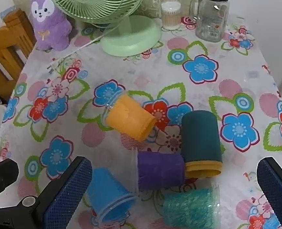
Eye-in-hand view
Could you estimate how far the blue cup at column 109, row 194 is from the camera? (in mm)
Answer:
274
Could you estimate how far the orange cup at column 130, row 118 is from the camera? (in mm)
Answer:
343
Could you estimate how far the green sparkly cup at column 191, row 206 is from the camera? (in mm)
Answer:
249
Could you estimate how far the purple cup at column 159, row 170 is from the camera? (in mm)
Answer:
285
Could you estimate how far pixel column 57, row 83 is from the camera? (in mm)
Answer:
496
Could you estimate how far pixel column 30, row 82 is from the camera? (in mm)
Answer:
519
